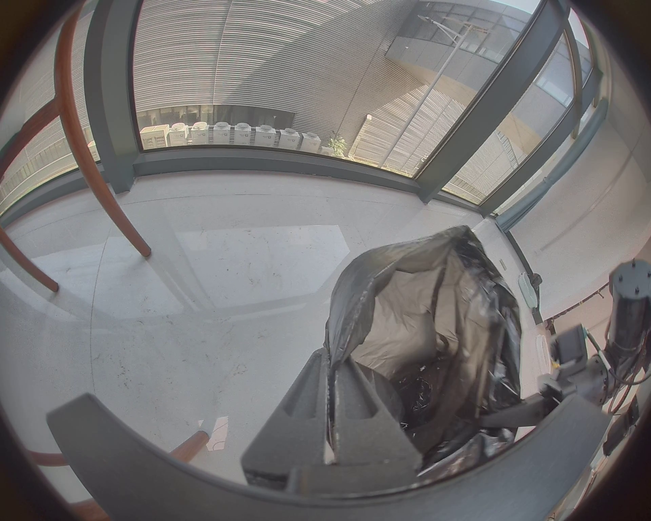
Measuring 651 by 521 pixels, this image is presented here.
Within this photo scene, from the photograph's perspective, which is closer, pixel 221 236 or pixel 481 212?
pixel 221 236

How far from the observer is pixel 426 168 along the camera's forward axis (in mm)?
923

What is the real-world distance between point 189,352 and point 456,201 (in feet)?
6.197

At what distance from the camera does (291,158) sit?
0.649 m

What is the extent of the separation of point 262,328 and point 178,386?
21.5 cm

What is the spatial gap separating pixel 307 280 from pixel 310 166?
0.493m

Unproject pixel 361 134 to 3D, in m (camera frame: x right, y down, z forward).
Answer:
(0.167, -0.551, 0.665)

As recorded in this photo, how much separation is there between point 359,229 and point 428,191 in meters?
0.676

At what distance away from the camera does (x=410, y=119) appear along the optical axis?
63.0 centimetres

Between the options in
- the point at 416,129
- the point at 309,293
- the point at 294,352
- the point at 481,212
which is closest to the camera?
the point at 294,352

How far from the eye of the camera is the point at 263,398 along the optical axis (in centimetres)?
28.6

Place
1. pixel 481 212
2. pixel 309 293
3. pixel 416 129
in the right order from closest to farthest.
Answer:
pixel 309 293
pixel 416 129
pixel 481 212

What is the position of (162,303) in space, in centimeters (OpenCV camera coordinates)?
(-34.6, 9.1, 29.5)

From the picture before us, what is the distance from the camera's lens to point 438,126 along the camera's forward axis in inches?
26.76

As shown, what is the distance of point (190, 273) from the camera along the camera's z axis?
35.4 centimetres

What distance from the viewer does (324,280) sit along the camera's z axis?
48.3 centimetres

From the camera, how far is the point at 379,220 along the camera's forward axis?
0.743 meters

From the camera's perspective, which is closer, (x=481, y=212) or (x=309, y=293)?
(x=309, y=293)

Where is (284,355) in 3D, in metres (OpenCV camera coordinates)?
(-0.083, 0.201, 0.347)

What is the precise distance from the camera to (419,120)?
0.640 metres

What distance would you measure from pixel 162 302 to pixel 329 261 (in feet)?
1.444

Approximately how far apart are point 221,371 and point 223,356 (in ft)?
0.099
